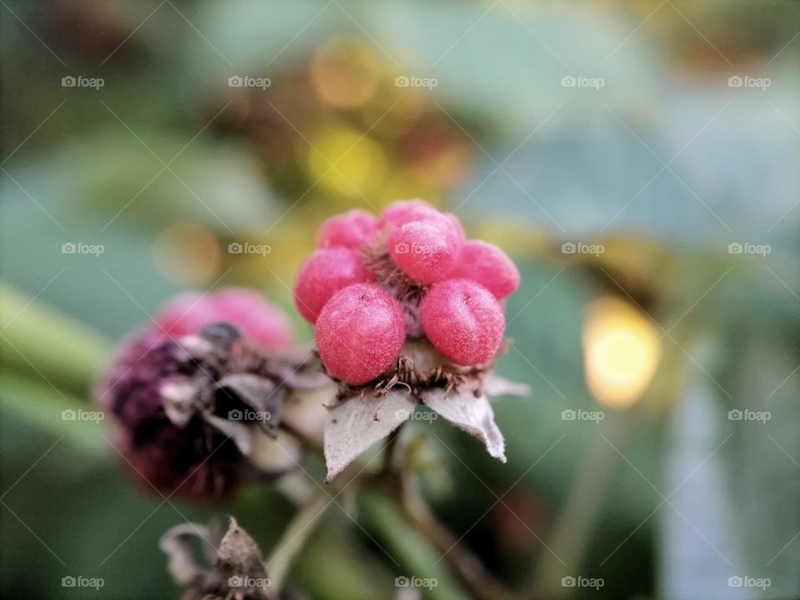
The pink berry cluster @ <402, 290>: how long? Answer in centimetres. Format: JSON -> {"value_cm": 1.3}
From the pink berry cluster @ <402, 290>, how far is the dried sepal @ <362, 426>? Answer in centimetres. Format: JSON -> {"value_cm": 0.9}
width of the unripe blackberry @ <200, 392>? Answer in centimetres. Format: JSON -> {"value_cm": 1.4}
